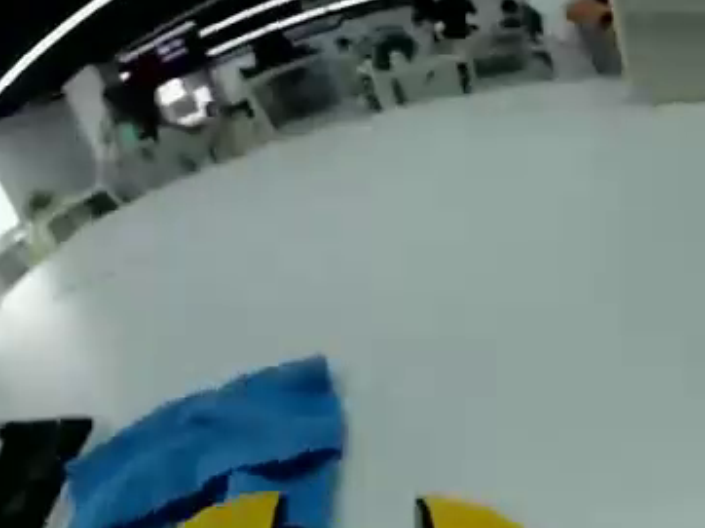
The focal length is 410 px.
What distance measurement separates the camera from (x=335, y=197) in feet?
1.649

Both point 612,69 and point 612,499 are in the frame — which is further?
point 612,69

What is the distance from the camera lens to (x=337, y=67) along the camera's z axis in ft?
6.142

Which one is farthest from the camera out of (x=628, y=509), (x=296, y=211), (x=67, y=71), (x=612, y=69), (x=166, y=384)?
(x=67, y=71)

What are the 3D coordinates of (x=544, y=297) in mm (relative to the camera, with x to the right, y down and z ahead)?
(117, 18, 232)

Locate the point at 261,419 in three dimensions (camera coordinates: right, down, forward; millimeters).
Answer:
(-45, 78, 192)

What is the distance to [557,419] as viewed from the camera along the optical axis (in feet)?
0.515

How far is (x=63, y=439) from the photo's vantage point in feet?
0.741

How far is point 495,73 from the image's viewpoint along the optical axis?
2.582m

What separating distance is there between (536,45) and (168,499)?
3.181 metres

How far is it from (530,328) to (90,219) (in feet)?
15.176

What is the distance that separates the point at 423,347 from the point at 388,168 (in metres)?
0.368

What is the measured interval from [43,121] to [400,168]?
673.4cm

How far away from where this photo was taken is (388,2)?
17.919 ft

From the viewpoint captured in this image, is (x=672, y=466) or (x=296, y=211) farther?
(x=296, y=211)

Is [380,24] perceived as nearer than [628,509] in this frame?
No

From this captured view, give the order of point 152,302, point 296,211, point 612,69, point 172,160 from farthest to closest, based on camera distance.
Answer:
point 172,160
point 612,69
point 296,211
point 152,302

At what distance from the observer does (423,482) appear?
5.98 inches

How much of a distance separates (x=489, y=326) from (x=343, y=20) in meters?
6.638

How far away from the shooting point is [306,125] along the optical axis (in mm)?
1982

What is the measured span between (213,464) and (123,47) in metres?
6.957

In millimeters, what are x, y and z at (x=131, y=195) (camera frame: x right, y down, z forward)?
(-1189, -401, 1991)

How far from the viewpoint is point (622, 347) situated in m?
0.178
